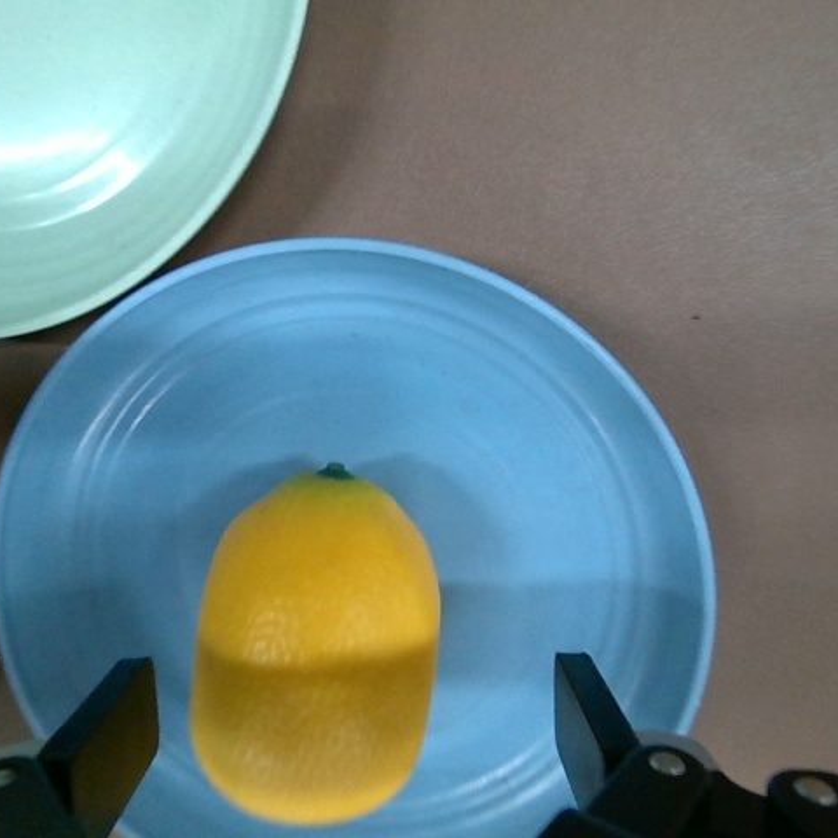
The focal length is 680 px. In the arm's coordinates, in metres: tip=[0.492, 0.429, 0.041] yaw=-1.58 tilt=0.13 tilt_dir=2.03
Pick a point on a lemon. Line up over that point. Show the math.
Lemon: at (320, 638)
Going straight down, the gripper lands at: (356, 667)
Error right in the picture ≈ -0.004 m
Error up in the picture ≈ 0.017 m
Picture right, in the arm's axes = (cos(yaw), sin(yaw)) = (cos(-1.58), sin(-1.58)) = (-0.009, -1.000)
Picture up, in the arm's axes = (-sin(yaw), cos(yaw)) = (1.000, -0.009)
Move = error right × picture right + error up × picture up = -0.004 × (-0.009, -1.000) + 0.017 × (1.000, -0.009) = (0.017, 0.004) m
Target = tip + move = (0.492, 0.429) + (0.017, 0.004) = (0.509, 0.433) m
Length of the move = √(0.017² + 0.004²) = 0.017 m
Lined up already (within 0.02 m)? 0.017 < 0.02, so yes
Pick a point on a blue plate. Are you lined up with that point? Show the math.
Blue plate: at (535, 453)
Going straight down, the gripper lands at: (356, 667)
Error right in the picture ≈ 0.044 m
Error up in the picture ≈ 0.047 m
Picture right, in the arm's axes = (cos(yaw), sin(yaw)) = (cos(-1.58), sin(-1.58)) = (-0.009, -1.000)
Picture up, in the arm's axes = (-sin(yaw), cos(yaw)) = (1.000, -0.009)
Move = error right × picture right + error up × picture up = 0.044 × (-0.009, -1.000) + 0.047 × (1.000, -0.009) = (0.047, -0.044) m
Target = tip + move = (0.492, 0.429) + (0.047, -0.044) = (0.539, 0.385) m
Length of the move = √(0.047² + (-0.044)²) = 0.064 m
Lined up (within 0.02 m)? 0.064 ≥ 0.02, so no
